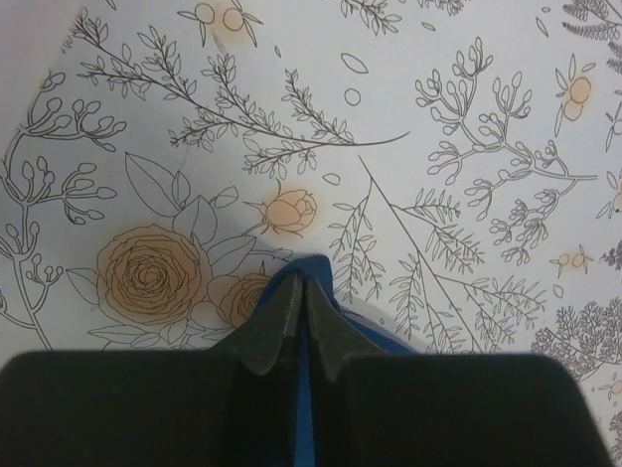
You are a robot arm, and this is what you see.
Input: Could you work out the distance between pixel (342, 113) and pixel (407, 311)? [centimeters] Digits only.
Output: 9.0
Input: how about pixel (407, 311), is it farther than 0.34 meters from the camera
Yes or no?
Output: no
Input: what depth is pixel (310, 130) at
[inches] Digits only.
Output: 5.6
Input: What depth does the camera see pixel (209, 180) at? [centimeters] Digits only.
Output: 13.7
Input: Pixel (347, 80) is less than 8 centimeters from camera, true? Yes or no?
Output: no
